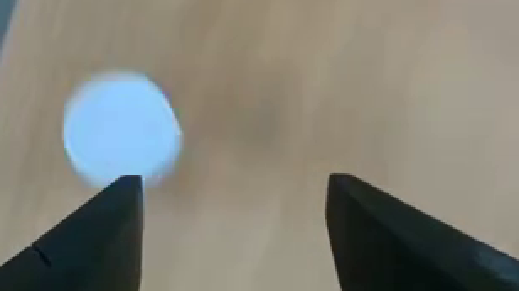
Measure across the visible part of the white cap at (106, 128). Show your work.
Physical size ≈ 2.6 cm
Opposite edges: (62, 132), (177, 124)
Size in pixels = √((177 - 62)² + (132 - 124)²) = 115 px
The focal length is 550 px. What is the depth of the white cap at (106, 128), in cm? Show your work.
Depth = focal length × physical size / size in pixels = 550 × 2.6 / 115 = 12.4 cm
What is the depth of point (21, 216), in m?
0.189
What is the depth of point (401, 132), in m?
0.189
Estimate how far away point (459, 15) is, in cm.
18.7
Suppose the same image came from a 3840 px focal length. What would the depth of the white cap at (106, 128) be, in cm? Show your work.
Depth = focal length × physical size / size in pixels = 3840 × 2.6 / 115 = 86.8 cm
